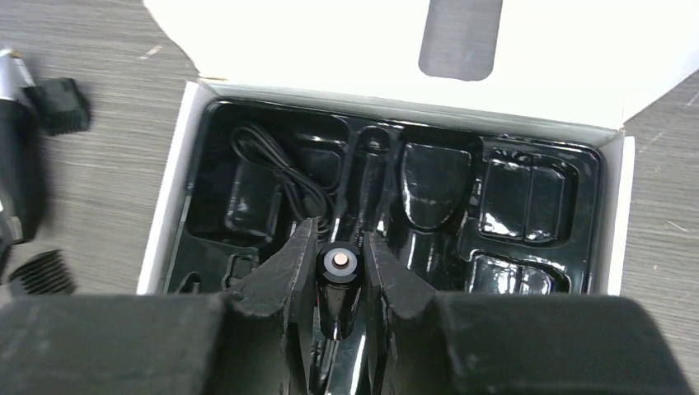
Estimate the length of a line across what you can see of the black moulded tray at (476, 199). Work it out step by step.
Actual span ~ 25.0 cm
Edge pixels: (190, 195), (598, 217)
Span in pixels = sqrt((598 - 190)**2 + (217 - 195)**2) = 409 px
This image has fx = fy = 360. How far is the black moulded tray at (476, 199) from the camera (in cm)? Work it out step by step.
Distance from the camera = focal length * actual span / span in pixels = 360 * 25.0 / 409 = 22.0 cm
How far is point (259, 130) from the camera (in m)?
0.26
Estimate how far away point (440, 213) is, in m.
0.22
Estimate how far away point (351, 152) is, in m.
0.23
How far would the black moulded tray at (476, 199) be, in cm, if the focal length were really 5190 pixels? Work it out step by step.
Distance from the camera = focal length * actual span / span in pixels = 5190 * 25.0 / 409 = 317.2 cm
